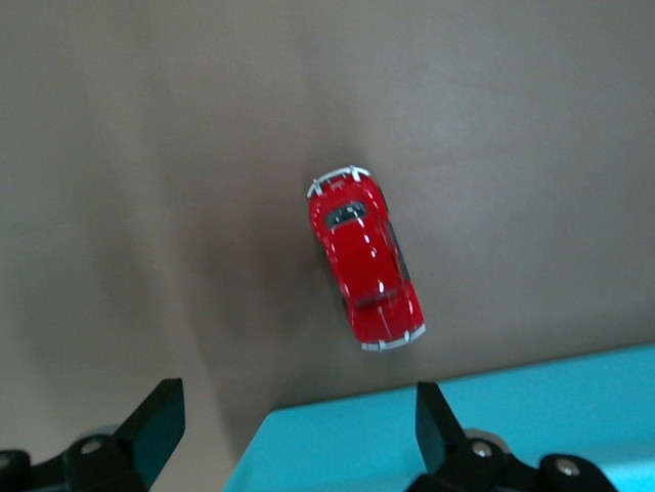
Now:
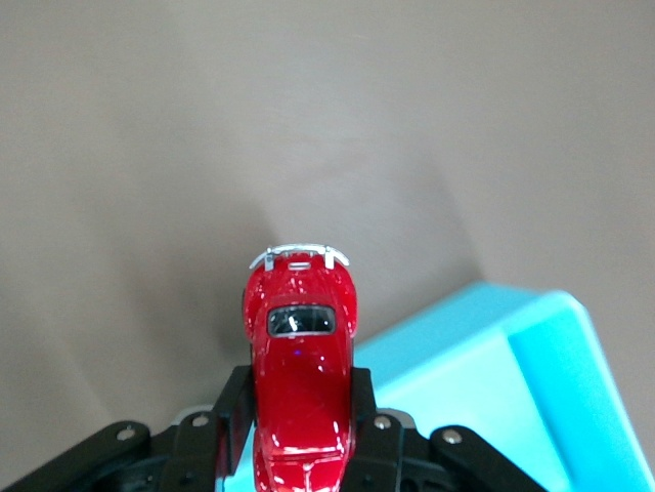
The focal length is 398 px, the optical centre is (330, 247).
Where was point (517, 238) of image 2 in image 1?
out of view
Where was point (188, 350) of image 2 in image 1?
[305, 320]
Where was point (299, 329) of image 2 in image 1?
moved
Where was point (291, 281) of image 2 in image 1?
moved
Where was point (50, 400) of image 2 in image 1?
[147, 331]
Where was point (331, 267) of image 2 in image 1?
moved
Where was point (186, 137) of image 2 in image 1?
[370, 59]
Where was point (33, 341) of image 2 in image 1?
[142, 265]
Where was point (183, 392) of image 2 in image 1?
[287, 364]
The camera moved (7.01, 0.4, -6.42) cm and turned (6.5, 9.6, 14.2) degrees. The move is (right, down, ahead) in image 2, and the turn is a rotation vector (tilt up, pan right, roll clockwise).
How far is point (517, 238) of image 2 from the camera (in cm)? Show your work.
Match in image 1: out of view, so can't triangulate
Depth by eye ≈ 33.9 cm
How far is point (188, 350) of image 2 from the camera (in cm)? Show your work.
Match in image 1: (305, 320)
Lens distortion: small
Corrected for the turn = (305, 320) rotated by (-6.5, -9.6, -14.2) degrees = (261, 382)
Disparity in x = 261 - 188 = 73 px
Pixels from centre = 261 - 330 = -69 px
Depth = (focal length * move right - pixels from centre * move ahead) / disparity = (398 * 7.01 - (-69) * (-6.42)) / 73 = (2789.98 - 442.98) / 73 = 2347 / 73 = 32.2 cm
